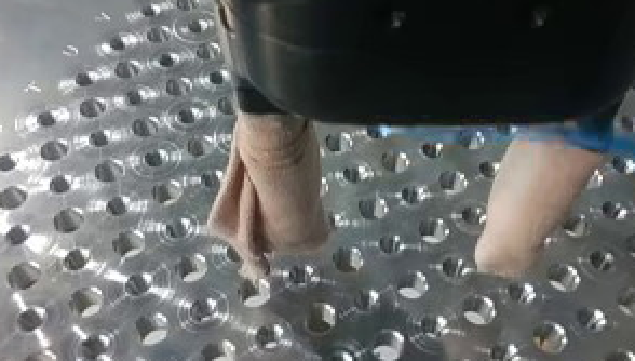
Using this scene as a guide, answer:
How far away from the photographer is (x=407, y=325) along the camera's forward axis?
0.589 feet

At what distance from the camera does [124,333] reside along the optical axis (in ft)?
0.59

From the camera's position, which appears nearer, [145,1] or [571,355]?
[571,355]

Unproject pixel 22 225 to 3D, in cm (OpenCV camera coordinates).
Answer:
(-8.5, 1.3, 20.0)

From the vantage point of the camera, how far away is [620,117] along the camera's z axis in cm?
22.4

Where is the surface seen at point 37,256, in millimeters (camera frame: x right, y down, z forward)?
(-79, 21, 194)

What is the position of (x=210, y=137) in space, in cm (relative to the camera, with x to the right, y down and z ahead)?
(-3.5, -1.4, 22.0)

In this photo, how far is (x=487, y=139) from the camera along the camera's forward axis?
0.716 ft

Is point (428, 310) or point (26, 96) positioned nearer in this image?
point (428, 310)

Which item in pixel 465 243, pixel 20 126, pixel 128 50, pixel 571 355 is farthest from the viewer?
pixel 128 50

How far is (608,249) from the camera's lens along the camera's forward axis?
19.3 cm

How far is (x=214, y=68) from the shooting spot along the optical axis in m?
0.24

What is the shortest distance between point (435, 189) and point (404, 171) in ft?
0.04

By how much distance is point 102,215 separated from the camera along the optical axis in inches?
7.96

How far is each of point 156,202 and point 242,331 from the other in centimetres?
5.1

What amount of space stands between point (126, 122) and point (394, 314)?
0.361 ft

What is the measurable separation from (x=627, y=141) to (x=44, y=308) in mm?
188

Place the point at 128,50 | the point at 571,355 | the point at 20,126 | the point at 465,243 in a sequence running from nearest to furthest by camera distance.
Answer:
the point at 571,355
the point at 465,243
the point at 20,126
the point at 128,50

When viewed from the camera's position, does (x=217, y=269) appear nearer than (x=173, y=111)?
Yes

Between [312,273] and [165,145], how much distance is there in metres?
0.07

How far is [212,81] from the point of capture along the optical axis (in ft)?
0.78

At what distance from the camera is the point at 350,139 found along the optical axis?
219mm

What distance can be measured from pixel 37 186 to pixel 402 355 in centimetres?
12.1
